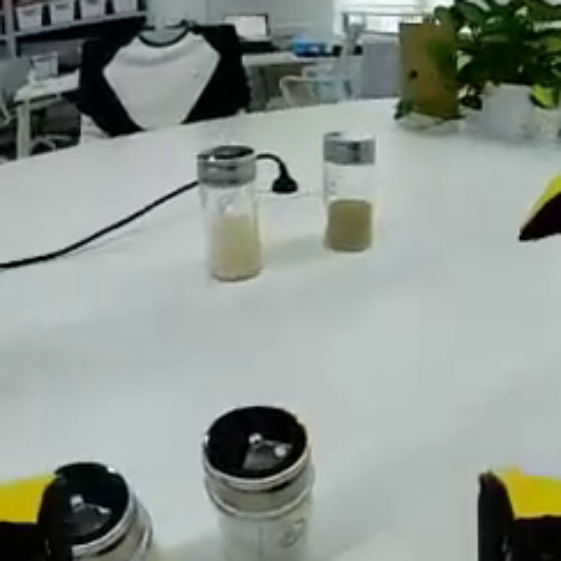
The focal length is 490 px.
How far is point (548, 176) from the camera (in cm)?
77.4
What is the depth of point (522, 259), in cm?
50.2
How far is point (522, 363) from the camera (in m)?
0.350
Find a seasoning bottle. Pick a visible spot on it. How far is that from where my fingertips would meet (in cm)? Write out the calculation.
Where the fingertips would meet: pixel (270, 456), depth ~ 12.4 cm
Seasoning bottle: pixel (347, 151), depth ~ 48.2 cm
Forward = object depth - fingertip depth = 48.2 - 12.4 = 35.8 cm
Right of the fingertips ~ 7.1 cm
Down from the fingertips ~ -17.0 cm
Total distance = sqrt(forward**2 + right**2 + down**2) = sqrt(35.8**2 + 7.1**2 + (-17.0)**2) = 40.3 cm
